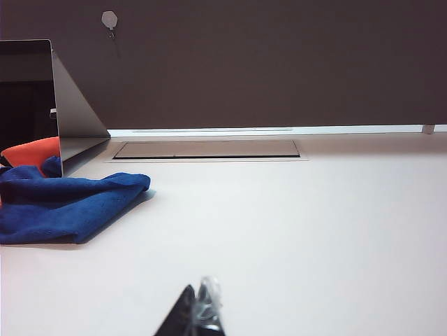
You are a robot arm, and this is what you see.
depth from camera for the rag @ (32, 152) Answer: About 59.6 cm
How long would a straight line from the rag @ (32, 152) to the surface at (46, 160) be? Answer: About 3.0 cm
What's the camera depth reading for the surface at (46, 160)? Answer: About 60.1 cm
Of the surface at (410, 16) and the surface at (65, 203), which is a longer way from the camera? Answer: The surface at (410, 16)
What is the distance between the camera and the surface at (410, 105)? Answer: About 70.5 cm
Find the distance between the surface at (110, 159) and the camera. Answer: About 63.5 cm
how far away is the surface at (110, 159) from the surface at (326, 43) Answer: About 49.8 cm
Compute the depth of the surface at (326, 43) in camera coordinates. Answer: About 65.2 cm
